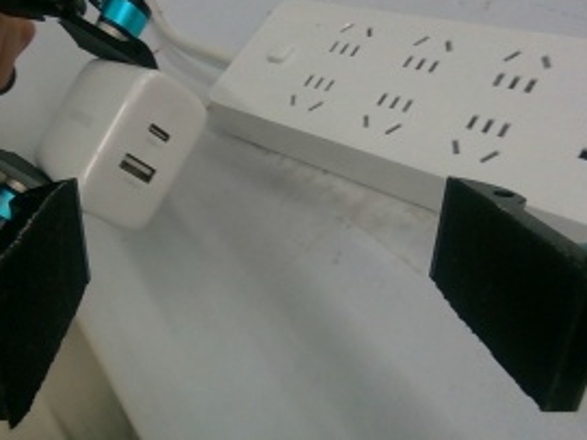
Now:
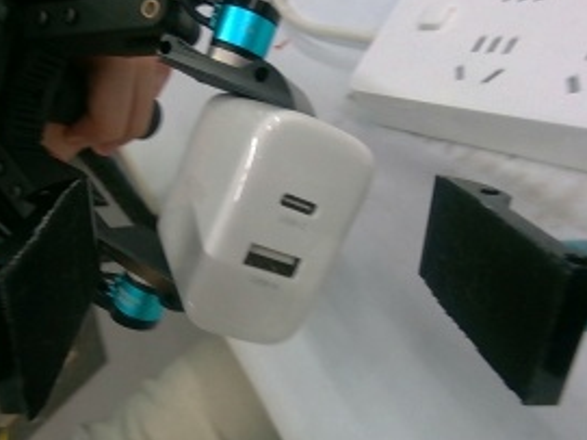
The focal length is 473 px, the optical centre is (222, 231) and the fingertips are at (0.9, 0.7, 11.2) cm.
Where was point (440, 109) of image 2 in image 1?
[277, 127]
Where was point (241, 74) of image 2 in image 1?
[121, 45]
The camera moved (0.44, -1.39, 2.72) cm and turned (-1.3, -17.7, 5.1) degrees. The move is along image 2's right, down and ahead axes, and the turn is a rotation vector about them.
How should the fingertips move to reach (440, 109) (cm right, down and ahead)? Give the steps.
Same point in image 1: (277, 127)
Lens distortion: small, but there's too little parallax to triangulate reliably
Depth by eye: about 19.5 cm
Right of the camera = (x - centre x) * depth / focal length = (440 - 222) * 19.5 / 473 = 9.0 cm
Down from the camera = (y - centre y) * depth / focal length = (109 - 231) * 19.5 / 473 = -5.0 cm
Offset = (right, down, depth) - fingertips = (9.0, -5.0, 19.5) - (0.9, 0.7, 11.2) = (8.1, -5.7, 8.3) cm
Would the fingertips close on that exact spot? no
